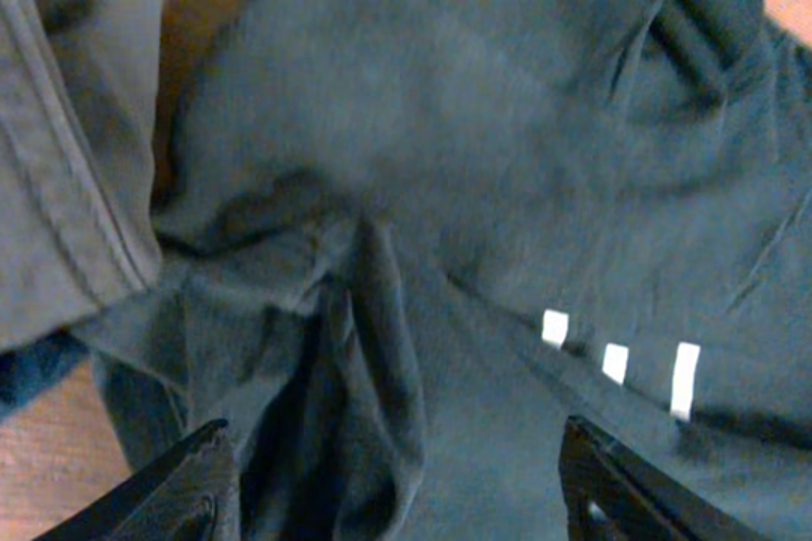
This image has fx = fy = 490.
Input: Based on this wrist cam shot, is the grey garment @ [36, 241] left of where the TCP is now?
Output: Yes
